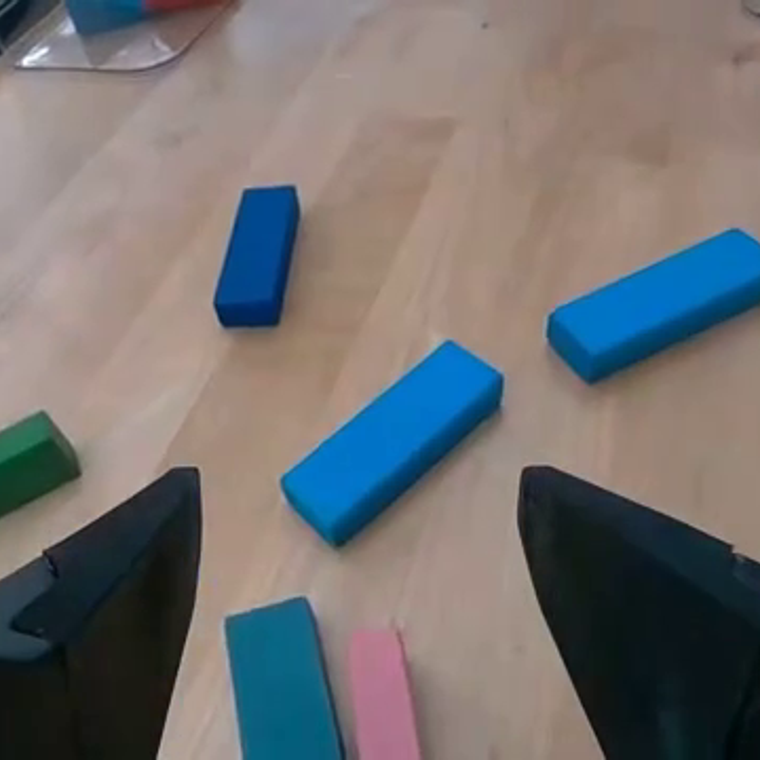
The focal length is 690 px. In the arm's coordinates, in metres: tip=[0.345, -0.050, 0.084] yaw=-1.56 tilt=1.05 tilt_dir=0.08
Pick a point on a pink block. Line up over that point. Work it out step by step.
Pink block: at (381, 689)
Spot straight below the gripper: (373, 654)
Error right in the picture ≈ 0.001 m
Error up in the picture ≈ -0.008 m
Picture right, in the arm's axes = (cos(yaw), sin(yaw)) = (cos(-1.56), sin(-1.56)) = (0.011, -1.000)
Picture up, in the arm's axes = (-sin(yaw), cos(yaw)) = (1.000, 0.011)
Move = error right · picture right + error up · picture up = 0.001 · (0.011, -1.000) + (-0.008) · (1.000, 0.011) = (-0.008, -0.001) m
Target = tip + move = (0.345, -0.050) + (-0.008, -0.001) = (0.337, -0.051) m
Distance to move = √((-0.008)² + (-0.001)²) = 0.008 m
Lined up to begin with (within 0.02 m)? 0.008 < 0.02, so yes
